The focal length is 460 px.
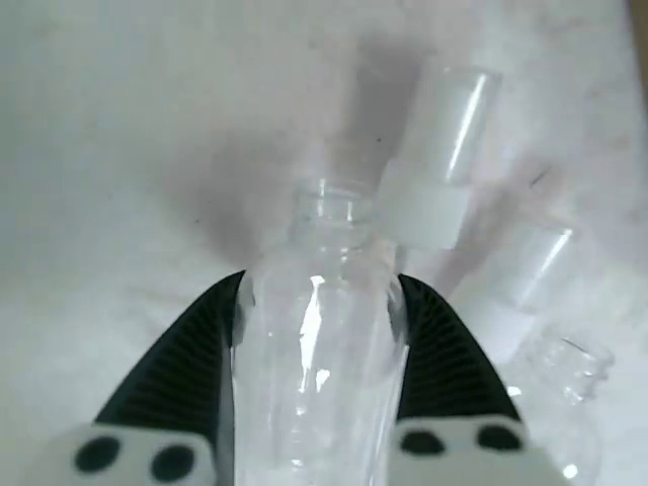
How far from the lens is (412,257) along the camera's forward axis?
161 mm

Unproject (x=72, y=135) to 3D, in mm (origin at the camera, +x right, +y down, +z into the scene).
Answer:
(-80, -33, 141)

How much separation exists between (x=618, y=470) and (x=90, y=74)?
26.0cm

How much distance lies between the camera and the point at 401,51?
0.460 ft

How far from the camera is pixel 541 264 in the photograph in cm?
15.8

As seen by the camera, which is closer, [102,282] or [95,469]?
[95,469]

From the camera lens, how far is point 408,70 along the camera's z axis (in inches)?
5.60

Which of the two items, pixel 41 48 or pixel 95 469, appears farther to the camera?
pixel 41 48

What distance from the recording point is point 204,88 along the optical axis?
5.49 inches

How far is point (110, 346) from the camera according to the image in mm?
167

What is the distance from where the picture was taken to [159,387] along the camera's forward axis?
0.294 ft

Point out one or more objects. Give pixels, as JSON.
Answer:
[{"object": "clear bottle", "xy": [316, 385]}]

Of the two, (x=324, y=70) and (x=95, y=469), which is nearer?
(x=95, y=469)

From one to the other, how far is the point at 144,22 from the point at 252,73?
3.3 centimetres

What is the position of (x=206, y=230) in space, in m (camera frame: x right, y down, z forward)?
(-0.043, -0.004, 0.155)

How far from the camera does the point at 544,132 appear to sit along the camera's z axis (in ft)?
0.493

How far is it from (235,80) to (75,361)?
0.116m

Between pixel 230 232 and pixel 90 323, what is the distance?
0.199 ft
